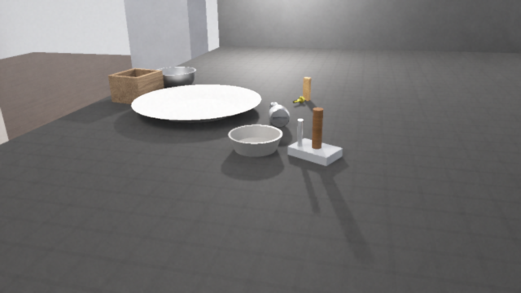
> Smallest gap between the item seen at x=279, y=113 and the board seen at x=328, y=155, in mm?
approximately 92 mm
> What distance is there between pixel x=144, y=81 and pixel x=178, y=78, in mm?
approximately 94 mm
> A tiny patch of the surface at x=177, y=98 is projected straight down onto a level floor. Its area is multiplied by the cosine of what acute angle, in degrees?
approximately 17°
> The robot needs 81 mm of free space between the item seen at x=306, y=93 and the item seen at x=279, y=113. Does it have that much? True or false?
true
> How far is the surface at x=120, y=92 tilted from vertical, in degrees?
approximately 0°
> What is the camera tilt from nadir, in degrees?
approximately 68°
